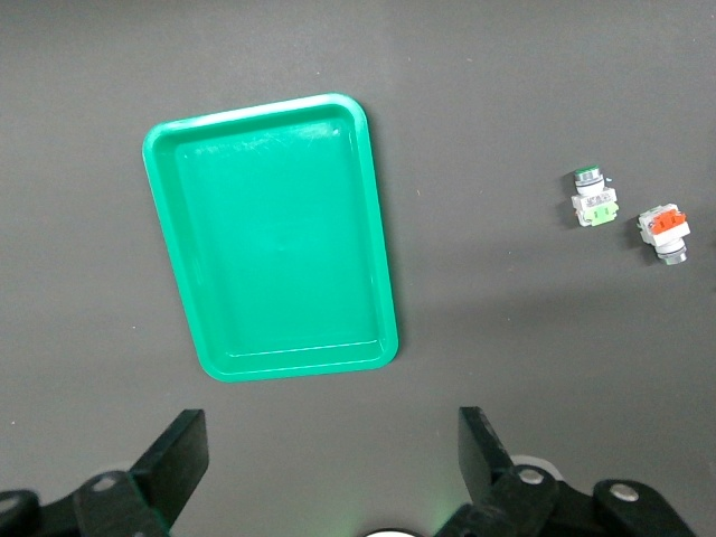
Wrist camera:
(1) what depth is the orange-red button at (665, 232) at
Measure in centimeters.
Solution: 47.4 cm
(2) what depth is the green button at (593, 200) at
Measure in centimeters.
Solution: 47.8 cm
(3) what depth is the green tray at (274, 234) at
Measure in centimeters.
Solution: 54.3 cm
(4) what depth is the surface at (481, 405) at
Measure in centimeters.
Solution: 58.7 cm
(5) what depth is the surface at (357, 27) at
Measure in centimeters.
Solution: 47.1 cm
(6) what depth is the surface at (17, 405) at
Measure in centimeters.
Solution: 65.4 cm
